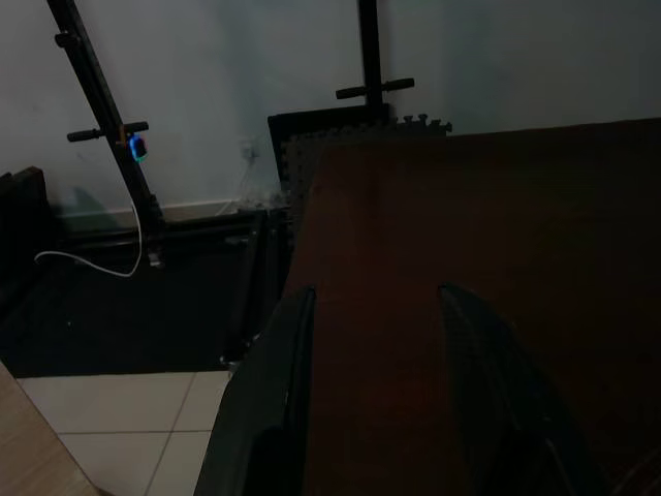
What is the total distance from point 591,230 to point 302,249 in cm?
25.8

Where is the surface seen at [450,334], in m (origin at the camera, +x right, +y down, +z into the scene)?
(0.027, 0.022, 0.095)

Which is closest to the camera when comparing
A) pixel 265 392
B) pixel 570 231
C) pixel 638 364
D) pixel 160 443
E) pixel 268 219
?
pixel 265 392

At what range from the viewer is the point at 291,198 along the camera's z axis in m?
1.332

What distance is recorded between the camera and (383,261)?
1.124ft

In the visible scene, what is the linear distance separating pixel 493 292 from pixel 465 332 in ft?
0.711

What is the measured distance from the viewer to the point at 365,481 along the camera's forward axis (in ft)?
0.668

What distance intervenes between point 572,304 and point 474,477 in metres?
0.258

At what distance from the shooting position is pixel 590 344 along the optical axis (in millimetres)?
265

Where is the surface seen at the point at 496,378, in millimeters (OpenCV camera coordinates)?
(29, 24, 73)

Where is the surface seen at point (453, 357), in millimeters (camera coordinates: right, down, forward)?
(27, 26, 92)

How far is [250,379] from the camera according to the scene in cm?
7.3

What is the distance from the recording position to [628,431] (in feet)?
0.707

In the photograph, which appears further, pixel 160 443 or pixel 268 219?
pixel 268 219

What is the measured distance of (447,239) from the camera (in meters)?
0.361

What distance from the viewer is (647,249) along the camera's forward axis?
13.43 inches

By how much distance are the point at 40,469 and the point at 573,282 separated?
39.5 centimetres

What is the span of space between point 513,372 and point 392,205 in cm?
36.3

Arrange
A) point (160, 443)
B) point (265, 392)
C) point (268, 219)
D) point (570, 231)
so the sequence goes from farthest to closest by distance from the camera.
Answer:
point (268, 219) → point (160, 443) → point (570, 231) → point (265, 392)

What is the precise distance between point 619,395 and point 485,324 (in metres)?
0.207

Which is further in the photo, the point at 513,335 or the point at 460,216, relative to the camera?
the point at 460,216

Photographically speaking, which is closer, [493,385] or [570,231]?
[493,385]

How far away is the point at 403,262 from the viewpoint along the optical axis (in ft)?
1.107
